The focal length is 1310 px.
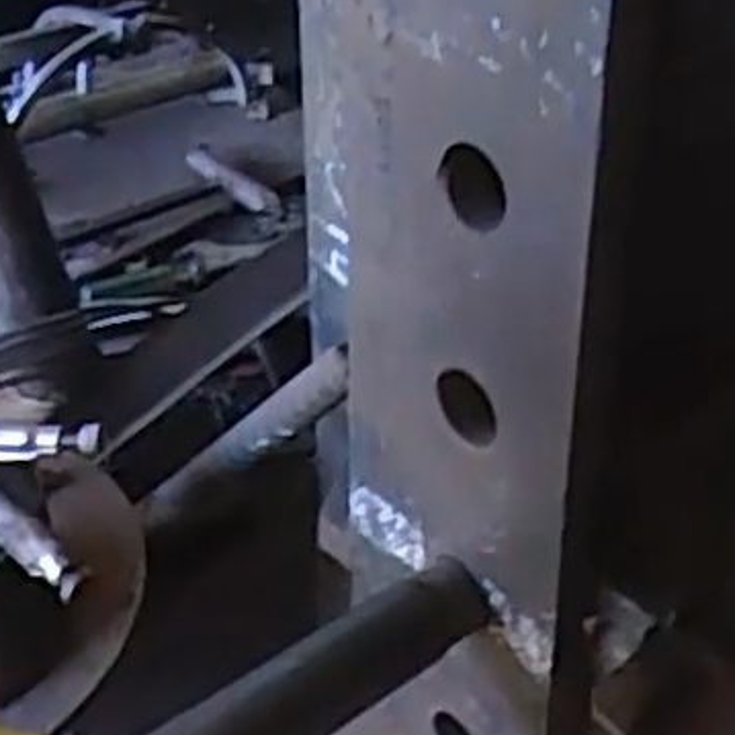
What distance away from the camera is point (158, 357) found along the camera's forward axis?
817 millimetres

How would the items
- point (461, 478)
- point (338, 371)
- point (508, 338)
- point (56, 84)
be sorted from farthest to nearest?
point (56, 84), point (338, 371), point (461, 478), point (508, 338)

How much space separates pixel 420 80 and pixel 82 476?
0.358m

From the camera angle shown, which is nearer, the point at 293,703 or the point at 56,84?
the point at 293,703

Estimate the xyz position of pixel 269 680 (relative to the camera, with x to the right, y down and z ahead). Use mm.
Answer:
(-35, 113, 499)

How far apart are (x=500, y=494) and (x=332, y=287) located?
226 mm

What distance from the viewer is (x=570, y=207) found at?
1.339 feet

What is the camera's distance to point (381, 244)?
507 mm

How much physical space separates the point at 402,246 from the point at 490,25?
116 mm

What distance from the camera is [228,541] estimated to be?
79.9 cm

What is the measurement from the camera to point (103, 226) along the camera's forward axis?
3.189 ft

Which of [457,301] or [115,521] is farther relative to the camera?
[115,521]

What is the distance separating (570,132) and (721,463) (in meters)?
0.352

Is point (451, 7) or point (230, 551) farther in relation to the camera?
point (230, 551)

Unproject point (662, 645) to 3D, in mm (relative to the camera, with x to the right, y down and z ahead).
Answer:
(101, 94, 459)

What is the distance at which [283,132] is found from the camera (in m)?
1.137

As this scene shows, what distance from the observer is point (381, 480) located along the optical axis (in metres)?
0.567

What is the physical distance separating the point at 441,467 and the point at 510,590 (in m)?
0.054

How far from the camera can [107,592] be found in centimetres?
63.3

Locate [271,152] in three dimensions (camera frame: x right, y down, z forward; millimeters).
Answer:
(-84, -187, 1136)

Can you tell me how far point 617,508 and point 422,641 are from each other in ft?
0.735

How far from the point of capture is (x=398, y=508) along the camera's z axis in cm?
57.0

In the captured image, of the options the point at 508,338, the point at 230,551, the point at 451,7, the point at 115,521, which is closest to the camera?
the point at 451,7
